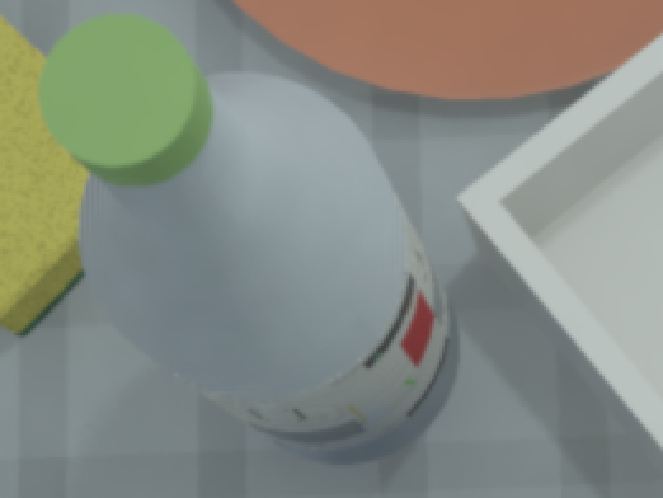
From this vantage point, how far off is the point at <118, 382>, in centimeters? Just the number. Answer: 72.1
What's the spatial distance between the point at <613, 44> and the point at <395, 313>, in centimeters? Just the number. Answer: 18.3
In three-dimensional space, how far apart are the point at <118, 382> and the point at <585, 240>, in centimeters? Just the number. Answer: 16.0
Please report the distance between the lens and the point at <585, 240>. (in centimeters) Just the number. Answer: 70.5
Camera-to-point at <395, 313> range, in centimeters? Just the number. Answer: 56.1
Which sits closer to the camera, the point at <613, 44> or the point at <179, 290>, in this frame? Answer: point at <179, 290>
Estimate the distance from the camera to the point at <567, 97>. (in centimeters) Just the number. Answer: 71.9
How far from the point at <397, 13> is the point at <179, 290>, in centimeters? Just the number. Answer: 24.8
